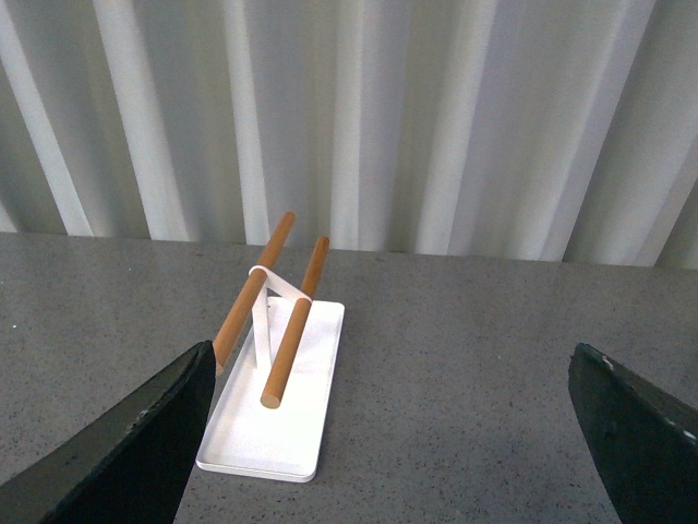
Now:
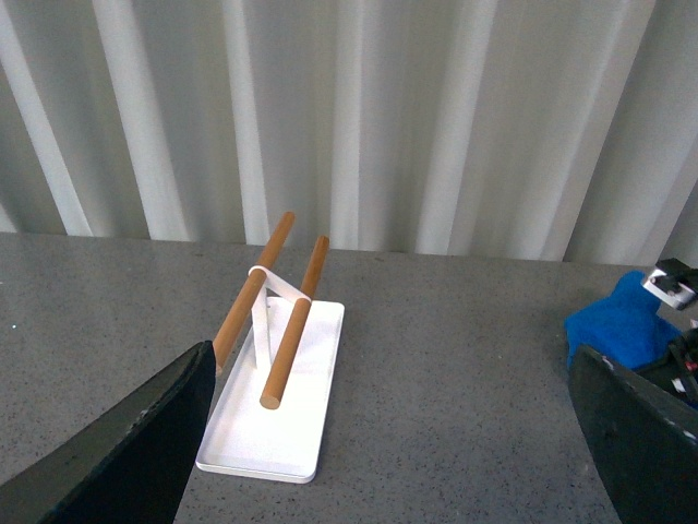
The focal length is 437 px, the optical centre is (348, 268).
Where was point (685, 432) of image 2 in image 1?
on the gripper
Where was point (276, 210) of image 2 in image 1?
[276, 210]
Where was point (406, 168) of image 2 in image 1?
[406, 168]
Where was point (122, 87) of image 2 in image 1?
[123, 88]
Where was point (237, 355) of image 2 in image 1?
[237, 354]
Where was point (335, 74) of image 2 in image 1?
[335, 75]
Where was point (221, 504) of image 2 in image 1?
[222, 503]
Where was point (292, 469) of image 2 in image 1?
[293, 469]
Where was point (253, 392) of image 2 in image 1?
[253, 391]
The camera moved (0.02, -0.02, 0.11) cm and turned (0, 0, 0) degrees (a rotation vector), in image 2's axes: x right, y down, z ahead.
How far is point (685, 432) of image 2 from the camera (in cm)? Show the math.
Same point in image 1: it moves with the camera, so can't triangulate
Depth by eye ~ 7.0 cm
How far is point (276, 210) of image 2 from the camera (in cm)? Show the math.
Same point in image 1: (276, 210)
Lens distortion: small
Corrected for the turn = (276, 210) rotated by (0, 0, 0) degrees = (276, 210)
Shift in x = 276 - 276 = 0 px, too small to triangulate
Depth by eye ~ 67.3 cm
